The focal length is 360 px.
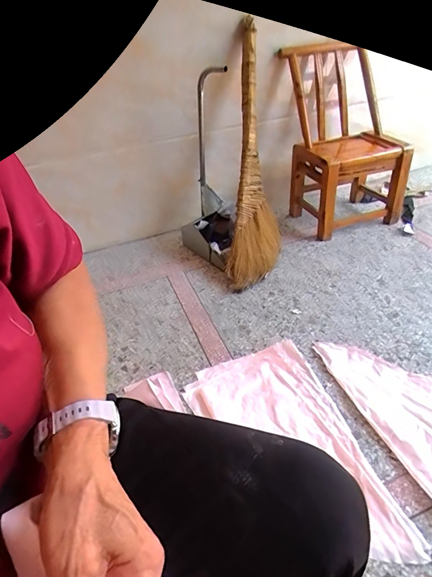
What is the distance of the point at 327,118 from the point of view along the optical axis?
59.41 inches

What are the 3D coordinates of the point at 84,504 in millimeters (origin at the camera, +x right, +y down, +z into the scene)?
(-83, 136, 227)

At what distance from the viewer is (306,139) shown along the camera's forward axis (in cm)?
139.2

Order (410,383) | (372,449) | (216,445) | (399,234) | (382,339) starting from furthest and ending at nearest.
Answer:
(399,234) → (382,339) → (410,383) → (372,449) → (216,445)

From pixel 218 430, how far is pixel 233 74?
1.314 metres

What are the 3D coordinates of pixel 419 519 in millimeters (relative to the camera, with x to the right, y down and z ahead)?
(379, 430, 669)

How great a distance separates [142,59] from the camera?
1227 mm

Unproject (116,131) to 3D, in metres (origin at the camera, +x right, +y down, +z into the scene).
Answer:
(-0.380, -0.598, 1.370)

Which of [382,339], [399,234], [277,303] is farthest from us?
[399,234]

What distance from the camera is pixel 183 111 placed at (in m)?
1.283

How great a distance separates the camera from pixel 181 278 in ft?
4.409

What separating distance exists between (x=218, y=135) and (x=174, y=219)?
0.370 meters

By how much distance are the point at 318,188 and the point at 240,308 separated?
600 millimetres

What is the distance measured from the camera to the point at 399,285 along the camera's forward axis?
3.922ft

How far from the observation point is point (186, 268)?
1.404 metres

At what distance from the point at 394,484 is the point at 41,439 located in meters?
0.725

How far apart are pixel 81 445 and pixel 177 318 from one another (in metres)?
0.920

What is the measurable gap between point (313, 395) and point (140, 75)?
3.920 feet

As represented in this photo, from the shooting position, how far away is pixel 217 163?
140.6 centimetres

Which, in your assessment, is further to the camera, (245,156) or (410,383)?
(245,156)

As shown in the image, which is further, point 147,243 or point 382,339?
point 147,243

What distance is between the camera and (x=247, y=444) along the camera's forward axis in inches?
13.53

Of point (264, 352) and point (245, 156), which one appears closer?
point (264, 352)
